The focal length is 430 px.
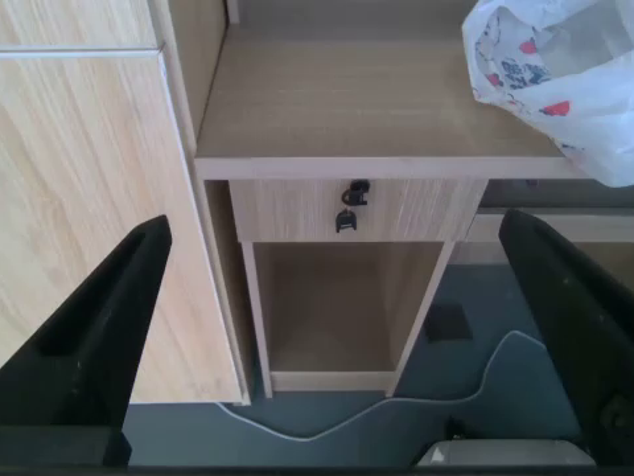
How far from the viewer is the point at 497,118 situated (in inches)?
20.42

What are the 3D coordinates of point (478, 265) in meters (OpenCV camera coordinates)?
(0.459, 0.079, 1.260)

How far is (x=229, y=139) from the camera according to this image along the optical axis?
0.470m

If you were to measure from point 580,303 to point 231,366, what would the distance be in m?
0.754

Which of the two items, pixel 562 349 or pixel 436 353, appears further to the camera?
pixel 436 353

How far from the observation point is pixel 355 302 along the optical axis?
1.023 m

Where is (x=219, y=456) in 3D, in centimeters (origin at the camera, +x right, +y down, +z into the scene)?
(-20.9, 47.3, 91.8)

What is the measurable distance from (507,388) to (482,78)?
0.798 meters

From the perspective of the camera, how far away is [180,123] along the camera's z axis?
1.380 feet

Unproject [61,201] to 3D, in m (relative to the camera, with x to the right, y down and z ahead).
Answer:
(-0.288, -0.041, 0.474)

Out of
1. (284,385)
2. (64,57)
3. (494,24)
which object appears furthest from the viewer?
(284,385)

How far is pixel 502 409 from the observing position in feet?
3.336

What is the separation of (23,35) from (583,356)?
43.5cm

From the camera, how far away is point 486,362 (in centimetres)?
108.2

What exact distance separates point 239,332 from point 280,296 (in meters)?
0.279

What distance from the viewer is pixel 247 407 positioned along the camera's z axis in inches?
38.51

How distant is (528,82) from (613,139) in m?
0.180

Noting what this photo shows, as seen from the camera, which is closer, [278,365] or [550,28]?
[550,28]

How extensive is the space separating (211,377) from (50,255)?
39.4 cm

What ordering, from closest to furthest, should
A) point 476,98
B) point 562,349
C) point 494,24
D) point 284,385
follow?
point 562,349, point 476,98, point 494,24, point 284,385

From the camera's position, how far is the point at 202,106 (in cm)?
48.9

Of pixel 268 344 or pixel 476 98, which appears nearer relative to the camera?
pixel 476 98

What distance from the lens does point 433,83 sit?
22.19 inches
